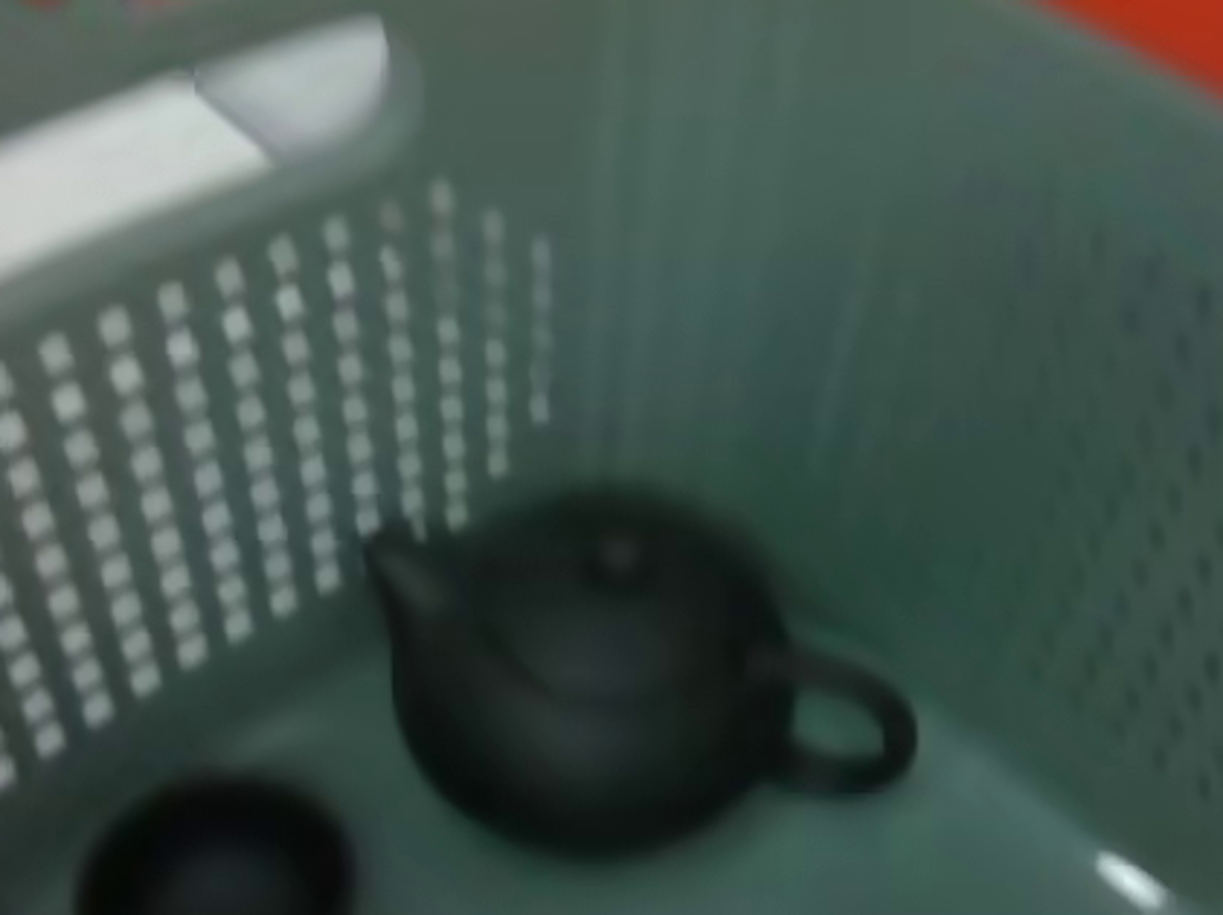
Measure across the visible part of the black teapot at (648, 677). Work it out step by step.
Real size: about 7.4 cm
Edge pixels: (612, 492), (679, 834)
Size in the image = sqrt((679 - 612)^2 + (834 - 492)^2) = 349 px
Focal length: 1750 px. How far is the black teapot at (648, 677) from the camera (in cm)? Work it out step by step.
Depth = focal length * real size / size in the image = 1750 * 7.4 / 349 = 37.1 cm
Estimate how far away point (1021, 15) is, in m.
0.276
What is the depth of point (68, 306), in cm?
26.9
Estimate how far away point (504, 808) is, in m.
0.340
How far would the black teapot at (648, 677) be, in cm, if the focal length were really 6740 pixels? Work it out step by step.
Depth = focal length * real size / size in the image = 6740 * 7.4 / 349 = 142.9 cm
